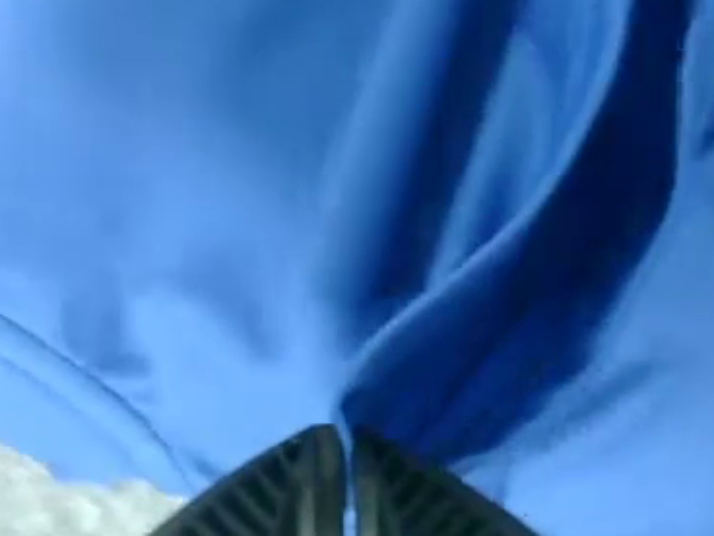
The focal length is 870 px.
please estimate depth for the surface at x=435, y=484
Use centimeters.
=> 11.3 centimeters
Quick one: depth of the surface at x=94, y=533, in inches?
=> 8.2 inches
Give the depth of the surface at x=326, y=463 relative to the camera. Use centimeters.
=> 12.1 centimeters
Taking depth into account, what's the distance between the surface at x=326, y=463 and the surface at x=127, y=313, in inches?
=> 2.1 inches
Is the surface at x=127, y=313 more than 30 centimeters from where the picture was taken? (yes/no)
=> no
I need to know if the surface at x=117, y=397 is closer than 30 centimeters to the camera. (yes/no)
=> yes
